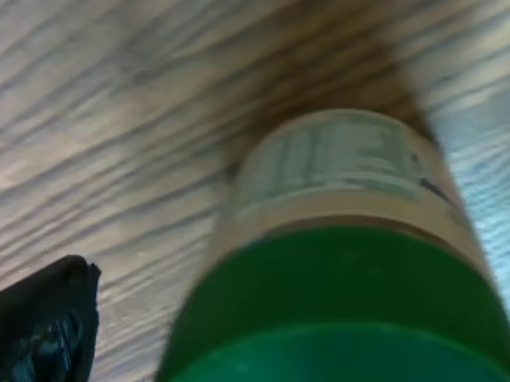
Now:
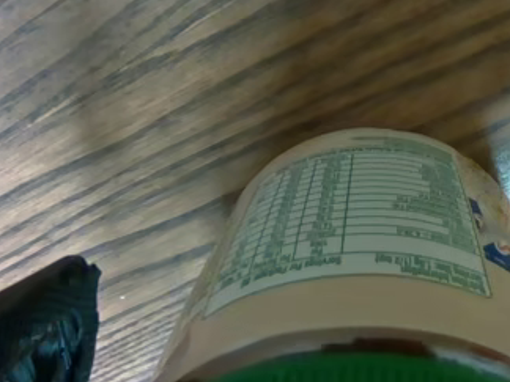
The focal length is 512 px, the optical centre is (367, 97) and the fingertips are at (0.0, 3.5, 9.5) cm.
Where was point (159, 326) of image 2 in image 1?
[173, 277]
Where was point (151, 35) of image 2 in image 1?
[174, 41]
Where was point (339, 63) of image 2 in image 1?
[318, 61]
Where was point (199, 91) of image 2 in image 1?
[208, 85]
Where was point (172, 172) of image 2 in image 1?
[187, 148]
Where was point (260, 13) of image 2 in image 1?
[256, 24]
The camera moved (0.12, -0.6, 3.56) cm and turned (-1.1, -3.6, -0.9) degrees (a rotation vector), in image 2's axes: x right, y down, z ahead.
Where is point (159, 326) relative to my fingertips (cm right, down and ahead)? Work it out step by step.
In image 1: (173, 277)
Lens distortion: small
Without the rotation = (173, 277) rotated by (1.1, 3.6, 0.9) degrees = (207, 260)
Shift in y = 260 - 326 = -66 px
Pixels from centre = 260 - 97 = 163 px
Depth = (focal length · move down - pixels from centre · move ahead) / shift = (512 · (-0.6) - 163 · 3.56) / (-66) = (-307.2 - 580.28) / (-66) = -887.48 / (-66) = 13.4 cm
Right of the camera = (x - centre x) · depth / focal length = (159 - 367) · 13.4 / 512 = -5.4 cm
Down from the camera = (y - centre y) · depth / focal length = (326 - 97) · 13.4 / 512 = 6.0 cm
Offset = (right, down, depth) - fingertips = (-5.4, 6.0, 13.4) - (0.0, 3.5, 9.5) = (-5.4, 2.5, 3.9) cm
If I closed now, would that point be between the fingertips? no
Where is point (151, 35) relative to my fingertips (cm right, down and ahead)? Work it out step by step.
In image 1: (174, 41)
Lens distortion: small
Without the rotation = (174, 41) rotated by (1.1, 3.6, 0.9) degrees = (210, 30)
Shift in x = 210 - 151 = 59 px
Pixels from centre = 210 - 367 = -157 px
Depth = (focal length · move right - pixels from centre · move ahead) / shift = (512 · 0.12 - (-157) · 3.56) / 59 = (61.44 - (-558.92)) / 59 = 620.36 / 59 = 10.5 cm
Right of the camera = (x - centre x) · depth / focal length = (151 - 367) · 10.5 / 512 = -4.4 cm
Down from the camera = (y - centre y) · depth / focal length = (35 - 97) · 10.5 / 512 = -1.3 cm
Offset = (right, down, depth) - fingertips = (-4.4, -1.3, 10.5) - (0.0, 3.5, 9.5) = (-4.4, -4.8, 1.0) cm
If I closed now, would that point be between the fingertips? no
